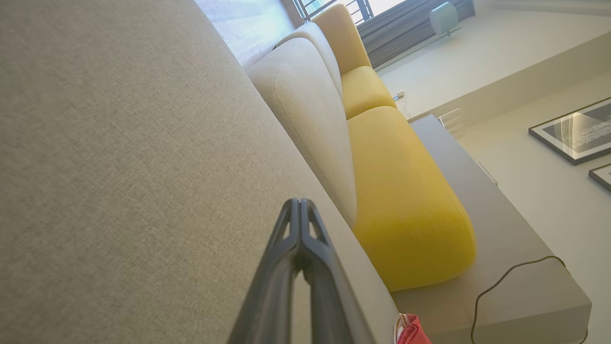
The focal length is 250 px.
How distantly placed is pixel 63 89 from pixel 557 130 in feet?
7.19

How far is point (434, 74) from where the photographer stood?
7.929ft

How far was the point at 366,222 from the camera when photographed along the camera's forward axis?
2.959 ft

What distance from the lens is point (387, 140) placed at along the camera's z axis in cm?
129.2

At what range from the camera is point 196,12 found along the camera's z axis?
1.160ft

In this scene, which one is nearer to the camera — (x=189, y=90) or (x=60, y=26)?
(x=60, y=26)

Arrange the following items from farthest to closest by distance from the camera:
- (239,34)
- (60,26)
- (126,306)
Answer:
1. (239,34)
2. (60,26)
3. (126,306)

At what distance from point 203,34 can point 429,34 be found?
12.703 feet

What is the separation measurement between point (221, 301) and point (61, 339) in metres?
0.10

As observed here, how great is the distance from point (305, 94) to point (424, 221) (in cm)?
55.9

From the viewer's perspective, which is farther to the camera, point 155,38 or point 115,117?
point 155,38

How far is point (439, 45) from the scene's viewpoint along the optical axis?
298.4 centimetres

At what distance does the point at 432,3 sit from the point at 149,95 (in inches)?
158.89

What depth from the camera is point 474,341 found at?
791mm

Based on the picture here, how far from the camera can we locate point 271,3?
2.63 metres

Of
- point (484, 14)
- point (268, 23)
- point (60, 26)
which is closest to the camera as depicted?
point (60, 26)

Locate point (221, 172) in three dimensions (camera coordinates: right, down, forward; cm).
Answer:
(-8.1, 0.0, 23.9)

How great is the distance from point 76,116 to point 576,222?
5.266 ft

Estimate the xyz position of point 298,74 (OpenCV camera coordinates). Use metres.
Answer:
(-0.023, -0.324, 0.844)

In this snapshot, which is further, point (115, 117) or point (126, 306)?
point (115, 117)

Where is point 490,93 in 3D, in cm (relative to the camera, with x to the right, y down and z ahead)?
(135.3, -57.4, 184.5)

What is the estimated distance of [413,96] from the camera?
2275 mm

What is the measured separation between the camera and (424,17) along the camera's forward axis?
3.29 metres
